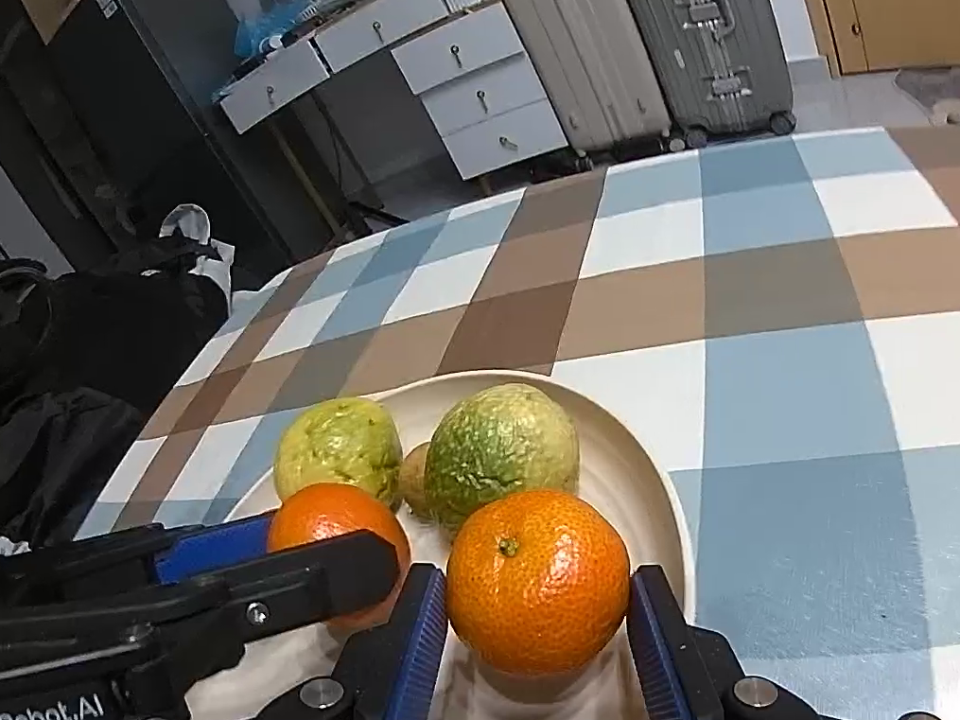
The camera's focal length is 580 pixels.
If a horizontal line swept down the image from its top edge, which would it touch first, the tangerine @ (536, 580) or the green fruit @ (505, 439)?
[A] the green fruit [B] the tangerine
[A]
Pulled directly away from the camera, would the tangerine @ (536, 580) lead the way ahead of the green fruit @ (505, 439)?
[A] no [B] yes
[A]
